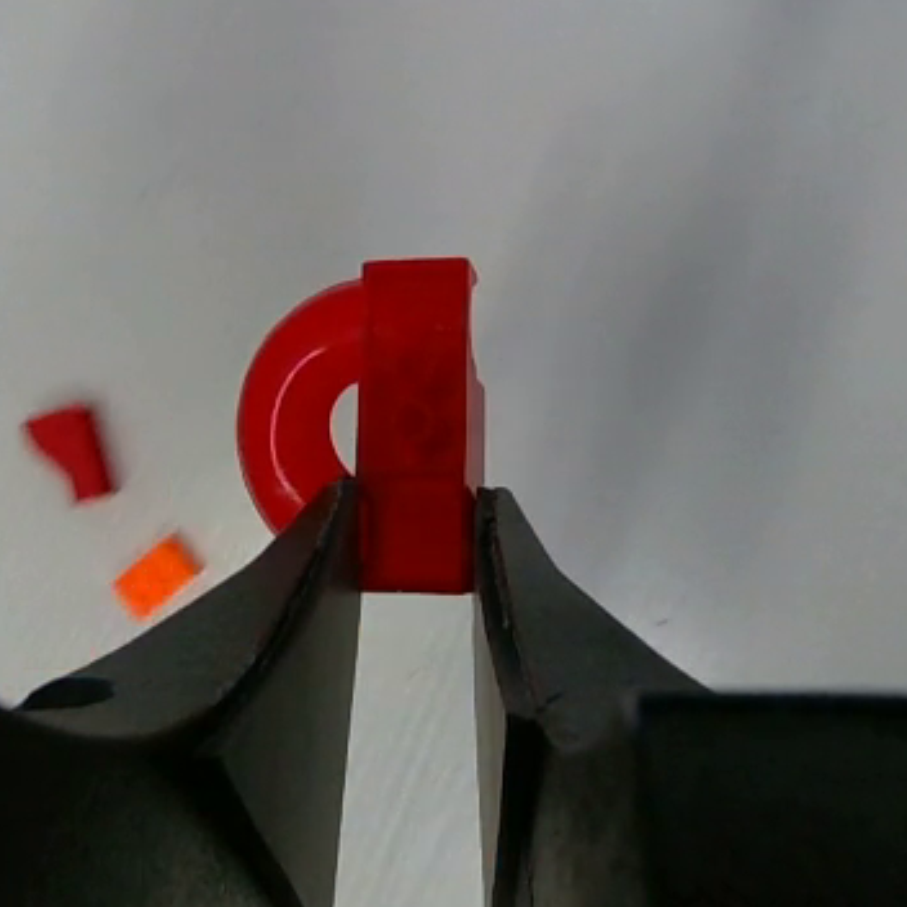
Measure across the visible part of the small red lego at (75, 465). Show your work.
Physical size ≈ 3.2 cm
Edges: (56, 407), (87, 500)
Apparent size = √((87 - 56)² + (500 - 407)²) = 98 px
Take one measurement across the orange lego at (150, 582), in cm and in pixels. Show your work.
Physical size ≈ 2.9 cm
Edges: (126, 607), (190, 543)
Apparent size = √((190 - 126)² + (607 - 543)²) = 91 px
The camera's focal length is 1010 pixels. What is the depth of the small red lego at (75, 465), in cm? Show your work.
Distance from the camera = focal length × physical size / apparent size = 1010 × 3.2 / 98 = 33.0 cm
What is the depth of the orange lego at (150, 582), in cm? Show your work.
Distance from the camera = focal length × physical size / apparent size = 1010 × 2.9 / 91 = 32.2 cm
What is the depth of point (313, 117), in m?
0.347
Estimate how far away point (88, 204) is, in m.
0.346
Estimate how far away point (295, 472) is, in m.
0.155
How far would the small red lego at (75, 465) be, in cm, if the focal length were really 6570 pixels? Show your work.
Distance from the camera = focal length × physical size / apparent size = 6570 × 3.2 / 98 = 214.5 cm
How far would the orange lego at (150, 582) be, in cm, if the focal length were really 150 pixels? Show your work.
Distance from the camera = focal length × physical size / apparent size = 150 × 2.9 / 91 = 4.8 cm
